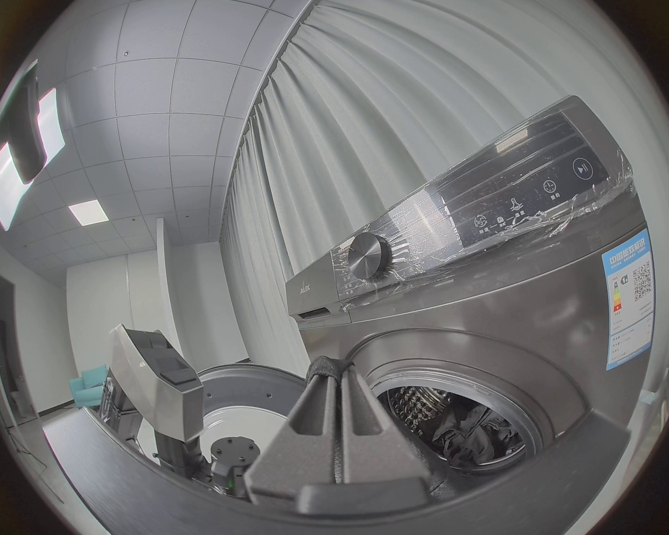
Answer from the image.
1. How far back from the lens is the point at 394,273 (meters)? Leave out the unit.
0.20
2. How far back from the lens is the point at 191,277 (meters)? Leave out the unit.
3.12
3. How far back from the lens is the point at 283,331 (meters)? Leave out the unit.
1.59
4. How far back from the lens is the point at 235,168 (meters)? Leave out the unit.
2.10
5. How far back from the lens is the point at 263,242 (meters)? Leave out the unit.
1.56
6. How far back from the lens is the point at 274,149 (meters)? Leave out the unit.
1.24
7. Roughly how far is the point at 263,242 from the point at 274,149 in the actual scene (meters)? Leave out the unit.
0.79
